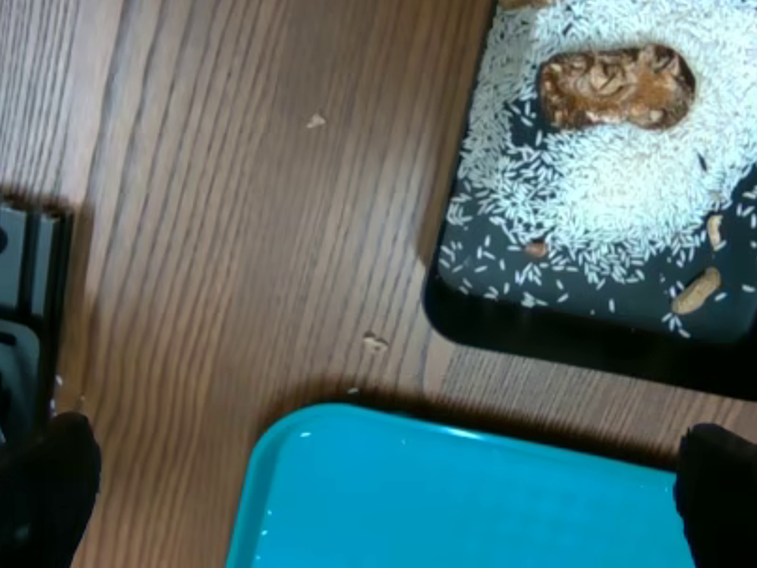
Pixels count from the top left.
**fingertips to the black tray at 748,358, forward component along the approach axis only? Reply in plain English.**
Ignoring sideways offset, the black tray at 748,358 is ahead of the fingertips along the approach axis by 17.7 centimeters.

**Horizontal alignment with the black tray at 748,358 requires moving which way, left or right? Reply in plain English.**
To bring the tool in line with the black tray at 748,358, nudge it right.

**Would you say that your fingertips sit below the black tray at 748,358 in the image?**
Yes.

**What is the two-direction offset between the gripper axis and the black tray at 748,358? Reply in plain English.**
In the gripper frame, pointing the fingers straight at the black tray at 748,358 calls for a shift of 18.2 centimeters right and 12.0 centimeters down.

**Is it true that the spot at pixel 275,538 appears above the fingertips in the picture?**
No.

